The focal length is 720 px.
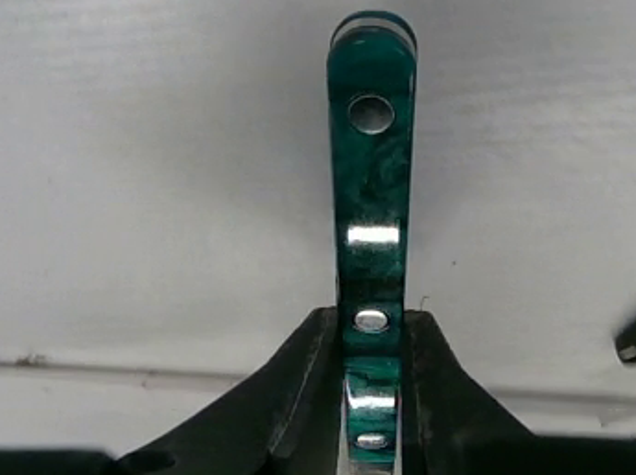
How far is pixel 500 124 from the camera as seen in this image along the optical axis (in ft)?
0.437

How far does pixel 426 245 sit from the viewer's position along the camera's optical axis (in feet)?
0.513

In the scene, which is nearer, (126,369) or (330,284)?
(330,284)

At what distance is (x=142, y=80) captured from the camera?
0.418ft

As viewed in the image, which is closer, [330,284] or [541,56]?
[541,56]

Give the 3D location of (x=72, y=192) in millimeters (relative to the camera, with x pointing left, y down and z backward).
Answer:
(47, -9, -146)

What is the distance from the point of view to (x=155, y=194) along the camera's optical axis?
14.6 centimetres

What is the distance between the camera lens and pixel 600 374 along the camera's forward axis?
0.634ft

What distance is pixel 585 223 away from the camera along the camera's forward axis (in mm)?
152

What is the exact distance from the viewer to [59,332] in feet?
0.581

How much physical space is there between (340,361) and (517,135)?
2.14 inches

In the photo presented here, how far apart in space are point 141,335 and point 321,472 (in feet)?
0.273

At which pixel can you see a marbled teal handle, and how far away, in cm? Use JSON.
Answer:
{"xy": [369, 185], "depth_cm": 11.1}

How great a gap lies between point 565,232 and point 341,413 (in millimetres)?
62

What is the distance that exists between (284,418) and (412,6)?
6.9 cm

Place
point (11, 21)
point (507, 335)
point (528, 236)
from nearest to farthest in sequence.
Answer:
point (11, 21), point (528, 236), point (507, 335)

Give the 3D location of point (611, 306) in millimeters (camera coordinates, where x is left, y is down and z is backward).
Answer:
(-72, 17, -172)

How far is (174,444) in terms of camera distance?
80 mm
